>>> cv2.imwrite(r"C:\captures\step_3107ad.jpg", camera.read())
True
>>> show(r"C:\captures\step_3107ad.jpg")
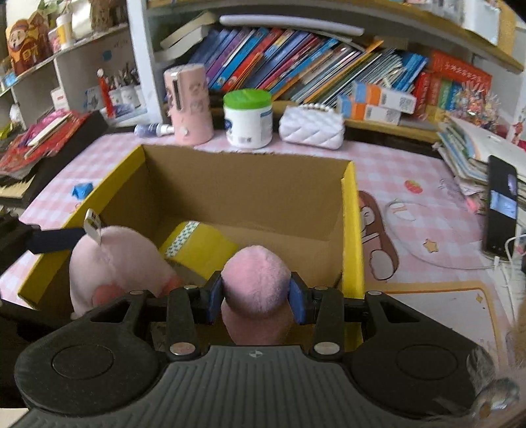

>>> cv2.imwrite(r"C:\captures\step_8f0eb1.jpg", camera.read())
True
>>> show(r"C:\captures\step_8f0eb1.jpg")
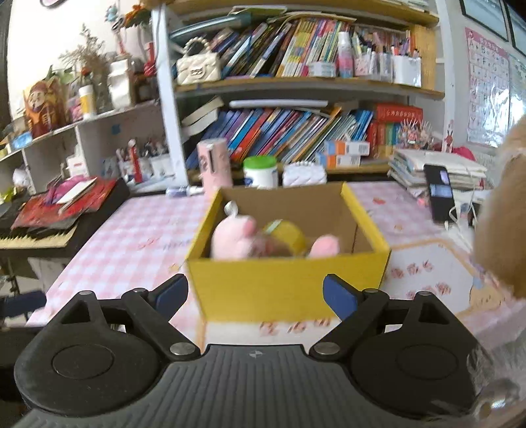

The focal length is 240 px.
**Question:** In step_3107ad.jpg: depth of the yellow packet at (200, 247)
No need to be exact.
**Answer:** ~0.19m

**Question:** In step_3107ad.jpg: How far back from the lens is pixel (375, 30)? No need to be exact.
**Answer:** ~0.40m

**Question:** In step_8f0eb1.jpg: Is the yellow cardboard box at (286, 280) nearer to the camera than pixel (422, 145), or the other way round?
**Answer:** the yellow cardboard box at (286, 280)

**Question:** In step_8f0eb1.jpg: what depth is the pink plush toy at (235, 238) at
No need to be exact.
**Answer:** ~0.31m

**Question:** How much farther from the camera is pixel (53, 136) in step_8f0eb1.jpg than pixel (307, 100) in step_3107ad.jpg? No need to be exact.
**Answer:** 0.37m

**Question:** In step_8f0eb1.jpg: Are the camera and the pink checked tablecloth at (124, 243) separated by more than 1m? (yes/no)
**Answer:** no

